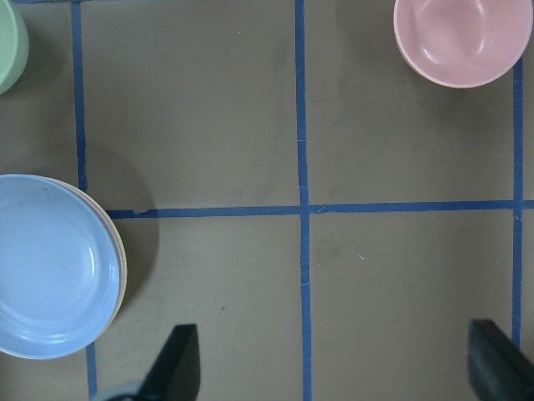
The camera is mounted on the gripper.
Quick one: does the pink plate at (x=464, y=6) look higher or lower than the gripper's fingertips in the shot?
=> higher
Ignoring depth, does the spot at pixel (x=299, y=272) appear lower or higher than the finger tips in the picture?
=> higher
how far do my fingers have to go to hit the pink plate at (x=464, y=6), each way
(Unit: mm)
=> right 164 mm; up 206 mm; forward 327 mm
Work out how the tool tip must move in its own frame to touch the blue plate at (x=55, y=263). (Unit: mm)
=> left 284 mm; down 74 mm; forward 326 mm
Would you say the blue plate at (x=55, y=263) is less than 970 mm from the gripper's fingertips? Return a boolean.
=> true
